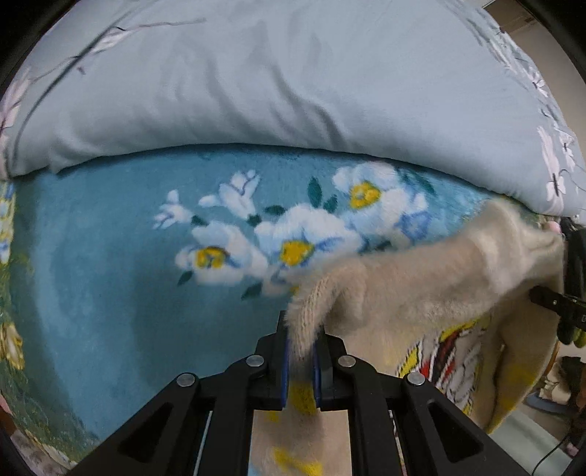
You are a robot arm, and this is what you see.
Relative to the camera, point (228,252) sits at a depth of 7 inches.
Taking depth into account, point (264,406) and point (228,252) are 5 inches apart.
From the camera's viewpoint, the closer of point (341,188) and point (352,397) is point (352,397).
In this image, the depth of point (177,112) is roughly 5 inches.
